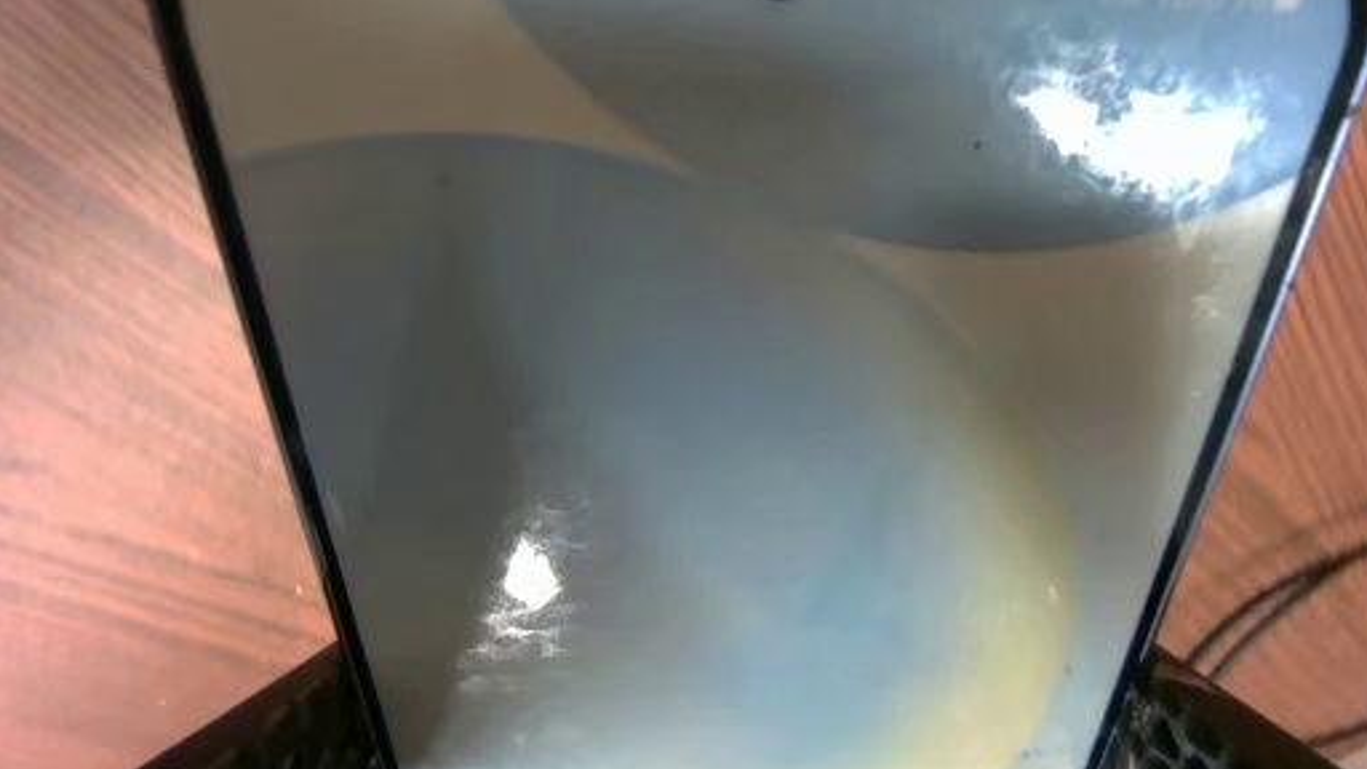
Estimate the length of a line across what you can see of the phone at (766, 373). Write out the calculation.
Real size ≈ 7.7 cm
Edges: (260, 373), (1253, 373)
Size in the image = 1253 - 260 = 993 px
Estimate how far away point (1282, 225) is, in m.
0.062
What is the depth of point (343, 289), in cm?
6.3
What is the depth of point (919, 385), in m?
0.068
